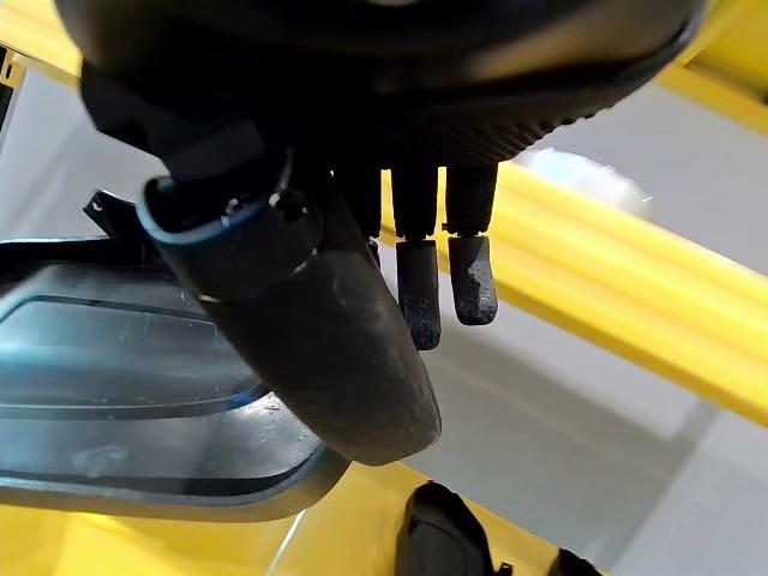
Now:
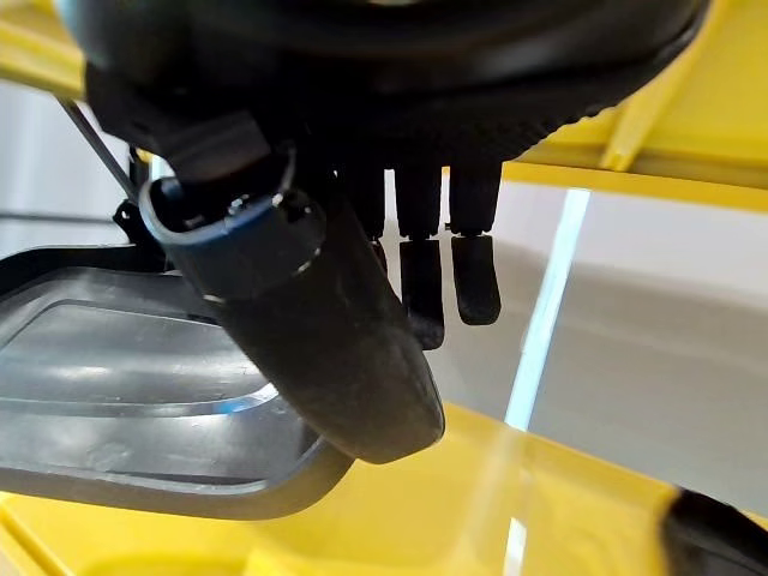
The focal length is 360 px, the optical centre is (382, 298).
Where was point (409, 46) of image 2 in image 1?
on the gripper
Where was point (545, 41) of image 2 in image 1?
on the gripper
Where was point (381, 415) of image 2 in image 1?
on the gripper
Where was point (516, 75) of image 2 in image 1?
on the gripper
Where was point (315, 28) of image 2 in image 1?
on the gripper
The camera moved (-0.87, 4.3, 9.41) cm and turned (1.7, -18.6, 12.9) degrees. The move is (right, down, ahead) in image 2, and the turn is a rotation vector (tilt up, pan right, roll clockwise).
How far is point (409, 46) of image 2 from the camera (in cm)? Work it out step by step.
Same point in image 1: it moves with the camera, so can't triangulate
Estimated depth ≈ 4.9 cm
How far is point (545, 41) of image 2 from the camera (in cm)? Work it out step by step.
Same point in image 1: it moves with the camera, so can't triangulate
Estimated depth ≈ 4.7 cm
